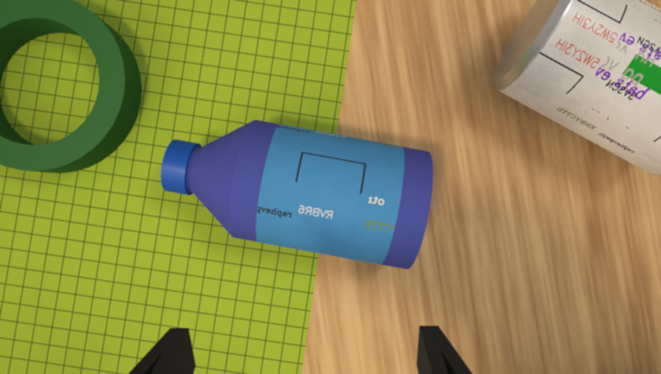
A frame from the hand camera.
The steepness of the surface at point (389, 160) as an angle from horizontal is 42°.
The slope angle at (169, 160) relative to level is 7°.
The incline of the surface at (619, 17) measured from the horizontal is 9°.
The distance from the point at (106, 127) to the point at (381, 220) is 171 millimeters.
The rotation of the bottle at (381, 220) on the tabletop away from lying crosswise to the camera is 10°.
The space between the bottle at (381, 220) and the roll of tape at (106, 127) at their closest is 42 millimeters.
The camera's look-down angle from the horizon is 88°.
